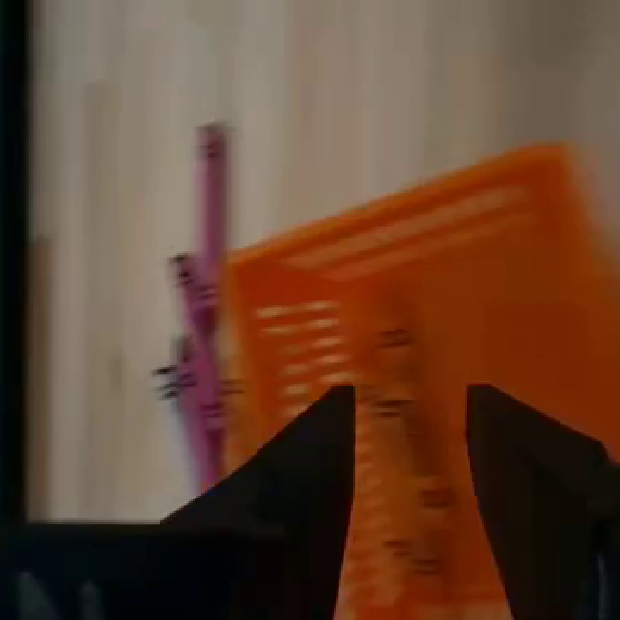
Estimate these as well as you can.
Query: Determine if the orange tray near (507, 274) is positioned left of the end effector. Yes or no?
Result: No.
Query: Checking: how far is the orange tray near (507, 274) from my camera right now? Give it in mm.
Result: 196
